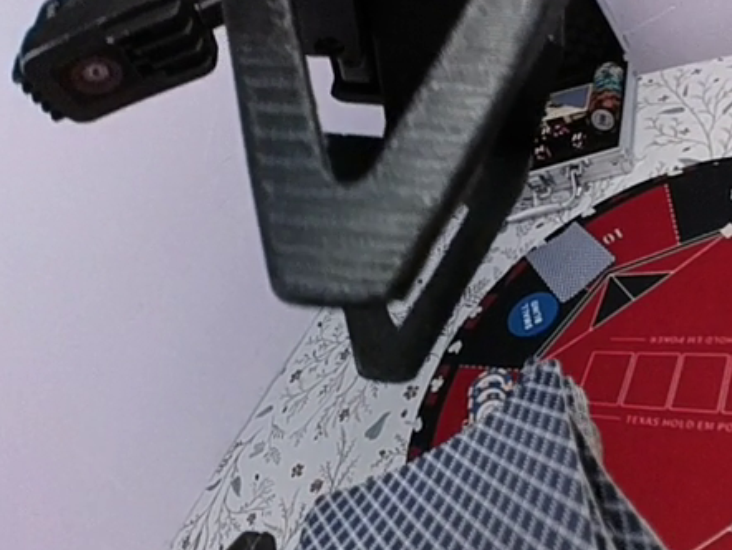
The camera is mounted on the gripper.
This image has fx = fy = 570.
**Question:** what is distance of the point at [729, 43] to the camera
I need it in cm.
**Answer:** 56.9 centimeters

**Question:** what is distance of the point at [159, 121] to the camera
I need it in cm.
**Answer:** 61.0 centimeters

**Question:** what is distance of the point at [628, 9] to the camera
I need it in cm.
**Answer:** 62.4 centimeters

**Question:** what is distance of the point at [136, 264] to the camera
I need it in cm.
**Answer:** 59.0 centimeters

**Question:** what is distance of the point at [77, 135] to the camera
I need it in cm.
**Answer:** 55.0 centimeters

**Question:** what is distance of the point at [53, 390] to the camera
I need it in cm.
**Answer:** 52.3 centimeters

